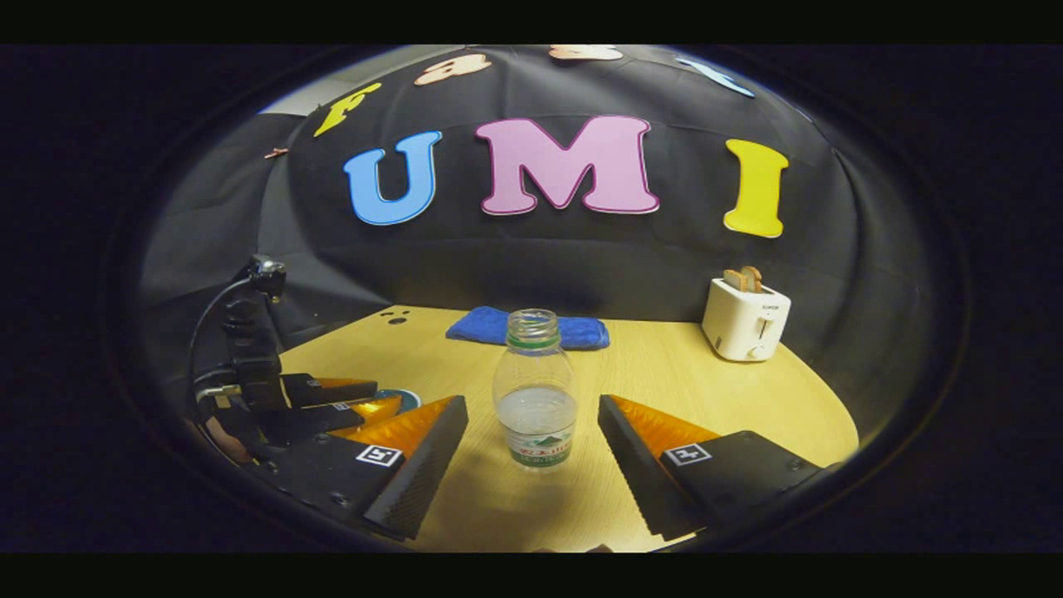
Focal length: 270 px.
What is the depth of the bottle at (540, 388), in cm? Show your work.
True size ~ 6.0 cm
Edges: (492, 393), (572, 386)
Size in the image = sqrt((572 - 492)**2 + (393 - 386)**2) = 80 px
Distance = focal length * true size / size in the image = 270 * 6.0 / 80 = 20.2 cm
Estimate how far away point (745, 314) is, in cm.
40.0
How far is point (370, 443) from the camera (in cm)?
8.9
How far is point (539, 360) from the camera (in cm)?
18.2
